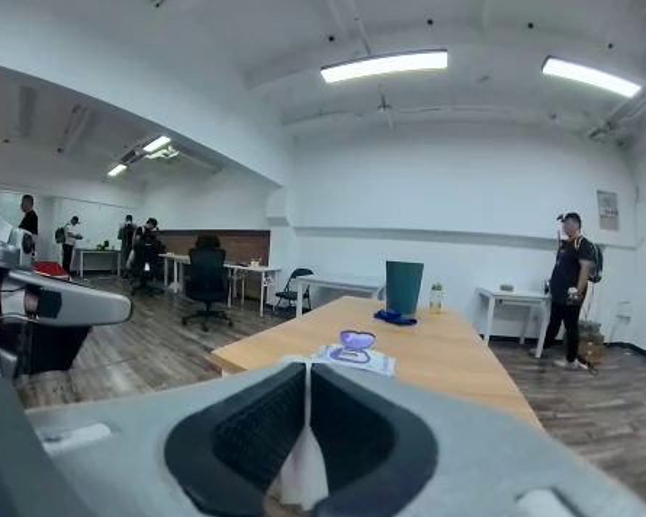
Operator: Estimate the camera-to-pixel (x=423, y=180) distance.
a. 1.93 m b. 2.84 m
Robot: b
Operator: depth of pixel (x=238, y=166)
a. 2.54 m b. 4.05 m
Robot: a
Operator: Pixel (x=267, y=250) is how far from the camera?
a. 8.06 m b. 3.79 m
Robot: b
